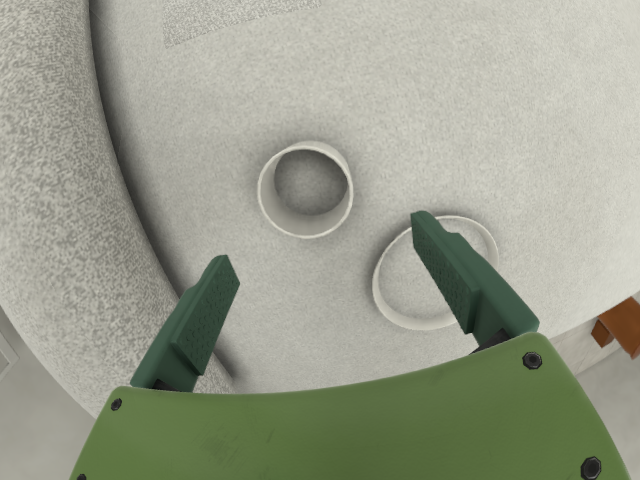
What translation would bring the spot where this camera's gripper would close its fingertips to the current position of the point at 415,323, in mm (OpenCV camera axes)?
(141, 117, 215)

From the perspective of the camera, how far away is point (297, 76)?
240mm

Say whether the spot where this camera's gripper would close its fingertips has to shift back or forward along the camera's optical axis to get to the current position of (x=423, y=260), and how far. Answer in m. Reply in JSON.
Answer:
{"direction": "back", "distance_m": 0.021}

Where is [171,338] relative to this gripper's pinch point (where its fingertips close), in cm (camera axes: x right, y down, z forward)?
(-5.7, 3.2, -5.9)

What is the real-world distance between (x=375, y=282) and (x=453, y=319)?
0.146 meters

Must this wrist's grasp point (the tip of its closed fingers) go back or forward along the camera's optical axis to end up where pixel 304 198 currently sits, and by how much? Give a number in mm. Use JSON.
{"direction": "forward", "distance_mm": 154}

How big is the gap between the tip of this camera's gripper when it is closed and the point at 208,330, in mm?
72

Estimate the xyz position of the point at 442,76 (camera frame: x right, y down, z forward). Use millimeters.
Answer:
(132, -176, 226)

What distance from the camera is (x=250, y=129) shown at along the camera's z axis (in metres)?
0.269

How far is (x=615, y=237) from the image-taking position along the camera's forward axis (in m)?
0.275

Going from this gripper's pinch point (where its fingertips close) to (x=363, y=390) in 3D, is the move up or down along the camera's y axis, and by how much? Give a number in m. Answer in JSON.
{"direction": "down", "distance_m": 0.021}

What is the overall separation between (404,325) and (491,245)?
0.543ft

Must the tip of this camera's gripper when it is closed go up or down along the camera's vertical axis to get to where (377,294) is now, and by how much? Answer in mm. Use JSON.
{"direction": "down", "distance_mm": 66}

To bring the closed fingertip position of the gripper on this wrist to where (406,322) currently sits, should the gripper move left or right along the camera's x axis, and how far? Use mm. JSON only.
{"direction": "right", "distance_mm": 126}

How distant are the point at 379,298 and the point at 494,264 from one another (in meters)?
0.168

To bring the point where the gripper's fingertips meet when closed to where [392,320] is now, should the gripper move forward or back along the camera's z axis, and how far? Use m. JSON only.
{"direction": "forward", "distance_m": 0.205}

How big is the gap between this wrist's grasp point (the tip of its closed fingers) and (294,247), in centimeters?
18.5

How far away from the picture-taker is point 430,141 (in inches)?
10.22

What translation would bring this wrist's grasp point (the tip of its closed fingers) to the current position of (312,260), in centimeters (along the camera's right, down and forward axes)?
(-0.9, 2.0, 18.9)

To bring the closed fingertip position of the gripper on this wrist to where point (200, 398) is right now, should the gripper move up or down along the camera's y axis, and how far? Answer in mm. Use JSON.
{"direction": "down", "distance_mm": 28}
